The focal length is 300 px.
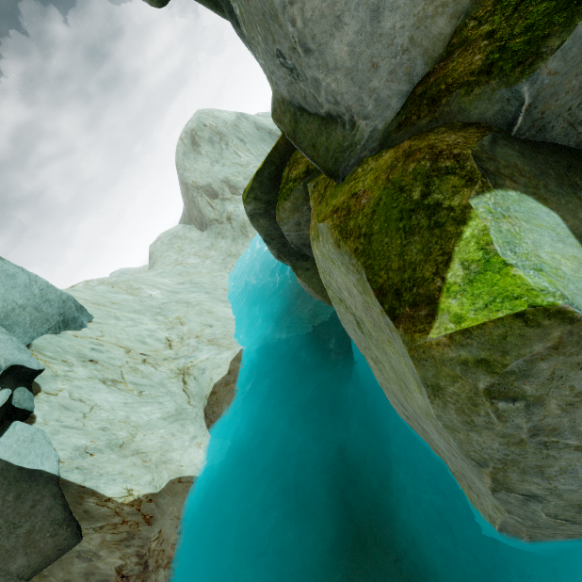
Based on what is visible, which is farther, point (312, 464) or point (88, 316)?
point (88, 316)

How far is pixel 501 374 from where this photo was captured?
262cm

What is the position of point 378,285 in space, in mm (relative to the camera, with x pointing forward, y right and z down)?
(3590, 1039, -63)

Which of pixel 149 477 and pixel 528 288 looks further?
pixel 149 477

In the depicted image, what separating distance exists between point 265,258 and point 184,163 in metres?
18.0

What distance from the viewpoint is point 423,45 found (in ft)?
11.8

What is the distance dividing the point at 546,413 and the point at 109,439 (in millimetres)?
16728

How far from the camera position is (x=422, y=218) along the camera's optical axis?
3.22 m

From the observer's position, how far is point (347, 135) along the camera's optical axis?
441 cm

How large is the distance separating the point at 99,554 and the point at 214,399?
6.84 meters

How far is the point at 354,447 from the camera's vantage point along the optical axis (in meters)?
12.5

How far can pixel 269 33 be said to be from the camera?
3988mm

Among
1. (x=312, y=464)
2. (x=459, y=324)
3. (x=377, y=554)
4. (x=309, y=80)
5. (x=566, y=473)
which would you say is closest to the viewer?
(x=459, y=324)

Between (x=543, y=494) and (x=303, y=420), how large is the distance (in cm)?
1190

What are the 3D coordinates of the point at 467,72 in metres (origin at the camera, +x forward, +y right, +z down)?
(3.26, 1.93, -2.39)

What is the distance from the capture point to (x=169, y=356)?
18279mm

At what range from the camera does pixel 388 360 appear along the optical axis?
15.5 feet

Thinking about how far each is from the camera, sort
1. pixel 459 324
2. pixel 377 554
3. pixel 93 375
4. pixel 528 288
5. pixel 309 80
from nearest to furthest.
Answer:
pixel 528 288
pixel 459 324
pixel 309 80
pixel 377 554
pixel 93 375

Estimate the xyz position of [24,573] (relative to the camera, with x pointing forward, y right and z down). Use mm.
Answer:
(10277, -8938, 9470)

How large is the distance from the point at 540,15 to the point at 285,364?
1695 centimetres

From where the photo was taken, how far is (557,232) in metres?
2.77

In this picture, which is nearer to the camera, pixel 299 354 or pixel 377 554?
pixel 377 554

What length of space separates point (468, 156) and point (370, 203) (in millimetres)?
1141
